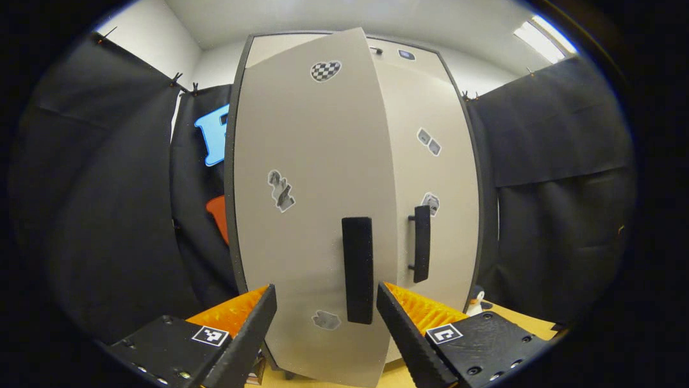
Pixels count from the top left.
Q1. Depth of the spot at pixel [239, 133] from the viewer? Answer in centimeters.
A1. 30.2 cm.

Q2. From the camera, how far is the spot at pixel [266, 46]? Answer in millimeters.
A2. 301 mm.

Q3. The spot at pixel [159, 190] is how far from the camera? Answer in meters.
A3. 0.590 m.

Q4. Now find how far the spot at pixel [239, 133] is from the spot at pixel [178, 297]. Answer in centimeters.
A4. 87.0 cm.

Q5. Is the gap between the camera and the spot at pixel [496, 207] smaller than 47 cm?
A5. No.

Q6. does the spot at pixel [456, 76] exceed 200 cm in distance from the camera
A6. No.

